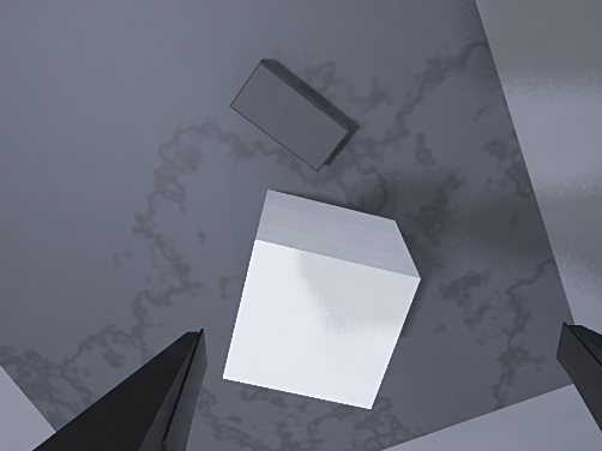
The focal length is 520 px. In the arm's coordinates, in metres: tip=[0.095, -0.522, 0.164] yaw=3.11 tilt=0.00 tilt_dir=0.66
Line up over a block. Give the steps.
Block: at (321, 301)
Spot straight below the gripper: (347, 195)
Error right in the image ≈ -0.012 m
Error up in the image ≈ -0.018 m
Image right, in the arm's axes = (cos(yaw), sin(yaw)) = (cos(3.11), sin(3.11)) = (-1.000, 0.032)
Image up, in the arm's axes = (-sin(yaw), cos(yaw)) = (-0.032, -1.000)
Move = error right · image right + error up · image up = -0.012 · (-1.000, 0.032) + (-0.018) · (-0.032, -1.000) = (0.013, 0.018) m
Target = tip + move = (0.095, -0.522) + (0.013, 0.018) = (0.108, -0.504) m
Length of the move = √(0.013² + 0.018²) = 0.022 m
Lined up before moving (within 0.02 m)? 0.022 ≥ 0.02, so no
